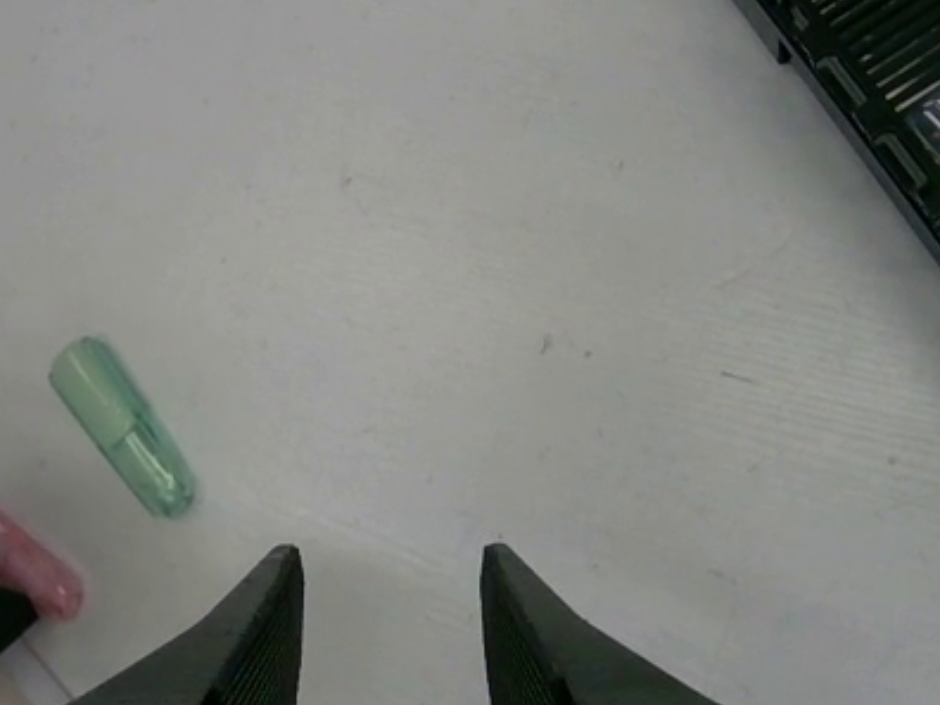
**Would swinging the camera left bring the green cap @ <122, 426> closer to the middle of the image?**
yes

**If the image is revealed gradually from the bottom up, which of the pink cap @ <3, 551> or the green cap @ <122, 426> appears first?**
the pink cap

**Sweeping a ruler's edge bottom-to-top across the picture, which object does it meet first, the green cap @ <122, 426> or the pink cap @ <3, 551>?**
the pink cap

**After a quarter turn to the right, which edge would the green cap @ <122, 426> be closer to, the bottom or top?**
top

